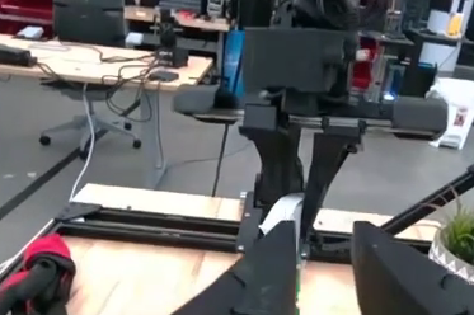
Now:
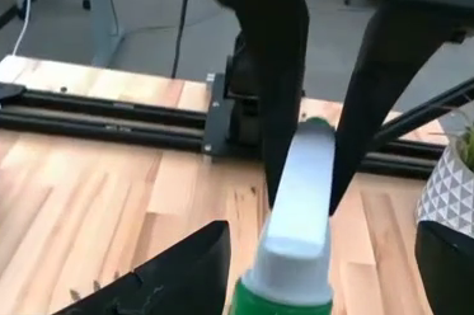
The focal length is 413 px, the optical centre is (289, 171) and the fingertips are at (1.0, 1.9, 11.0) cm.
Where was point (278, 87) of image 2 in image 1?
[287, 190]
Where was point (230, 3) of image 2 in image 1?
[251, 138]
